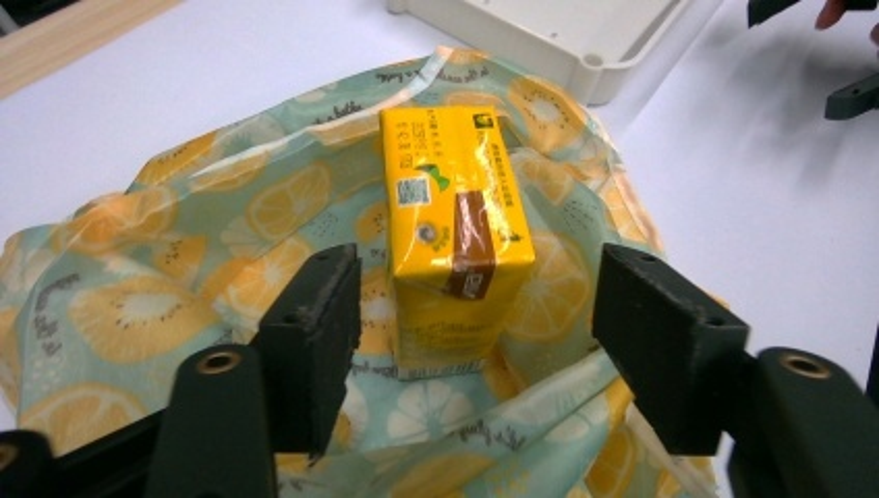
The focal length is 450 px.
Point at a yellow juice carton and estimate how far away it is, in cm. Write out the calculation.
Position in the image: (463, 250)
Edges: (389, 244), (528, 237)
Span in pixels = √((528 − 389)² + (244 − 237)²) = 139 px
Actual span ≈ 3.9 cm
Distance = focal length × actual span / span in pixels = 450 × 3.9 / 139 = 12.6 cm
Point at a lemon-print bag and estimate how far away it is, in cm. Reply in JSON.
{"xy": [148, 281], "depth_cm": 17.6}
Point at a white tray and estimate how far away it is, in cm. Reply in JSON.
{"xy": [575, 57], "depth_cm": 28.0}
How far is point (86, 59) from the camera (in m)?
0.30
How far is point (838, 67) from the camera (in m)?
0.35
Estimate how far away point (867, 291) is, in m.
0.25
